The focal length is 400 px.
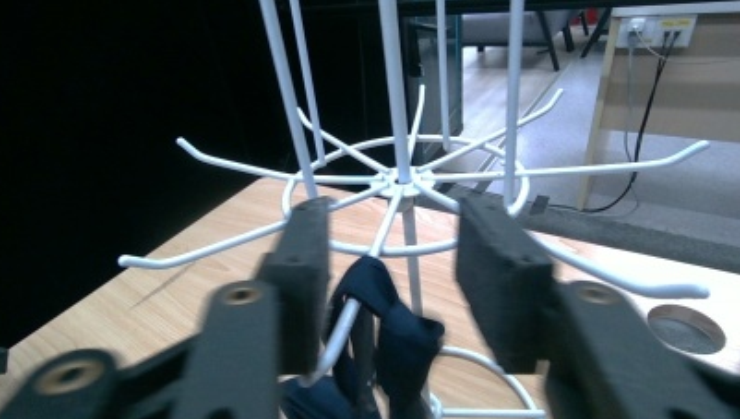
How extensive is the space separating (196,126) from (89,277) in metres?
0.52

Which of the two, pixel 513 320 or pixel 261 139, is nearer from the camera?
pixel 513 320

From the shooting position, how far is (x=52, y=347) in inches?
15.42

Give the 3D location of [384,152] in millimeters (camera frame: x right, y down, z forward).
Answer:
(56, -220, 1551)

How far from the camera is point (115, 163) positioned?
102.2 cm

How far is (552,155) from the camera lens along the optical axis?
6.267 ft

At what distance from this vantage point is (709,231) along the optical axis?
4.417 feet

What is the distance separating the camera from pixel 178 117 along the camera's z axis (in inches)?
45.37

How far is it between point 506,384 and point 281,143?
4.511ft

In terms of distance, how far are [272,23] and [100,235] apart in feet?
3.80

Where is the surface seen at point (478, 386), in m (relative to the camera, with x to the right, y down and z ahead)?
(0.081, 0.132, 0.299)

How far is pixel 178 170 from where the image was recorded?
1.19m

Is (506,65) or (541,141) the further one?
(506,65)

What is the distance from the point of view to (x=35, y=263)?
0.92 metres

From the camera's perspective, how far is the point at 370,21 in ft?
4.13

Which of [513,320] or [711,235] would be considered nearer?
[513,320]

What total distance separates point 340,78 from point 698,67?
103.8cm
